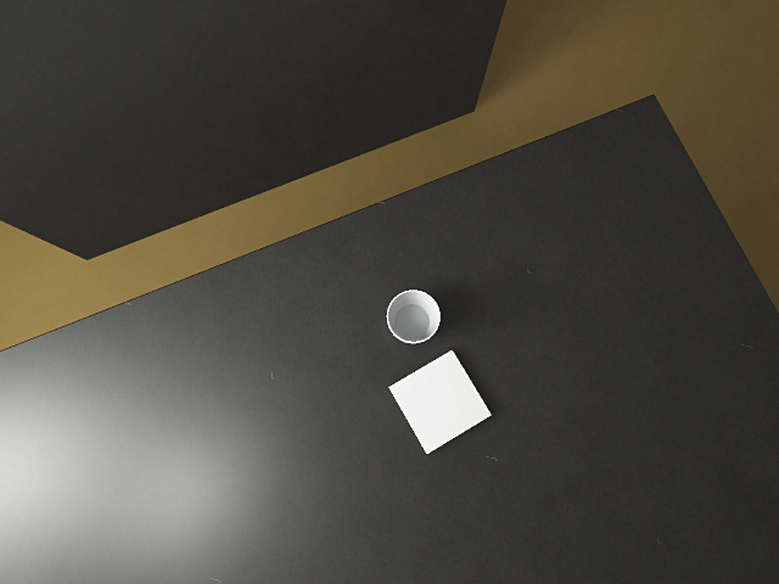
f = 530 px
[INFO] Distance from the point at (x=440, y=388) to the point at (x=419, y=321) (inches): 3.2
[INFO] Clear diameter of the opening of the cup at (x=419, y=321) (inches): 2.2
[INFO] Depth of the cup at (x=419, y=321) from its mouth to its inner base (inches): 1.6
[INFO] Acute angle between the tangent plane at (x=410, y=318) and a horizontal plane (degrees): 0
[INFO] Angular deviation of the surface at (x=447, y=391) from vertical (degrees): 90
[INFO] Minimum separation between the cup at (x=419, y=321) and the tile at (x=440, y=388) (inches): 1.1
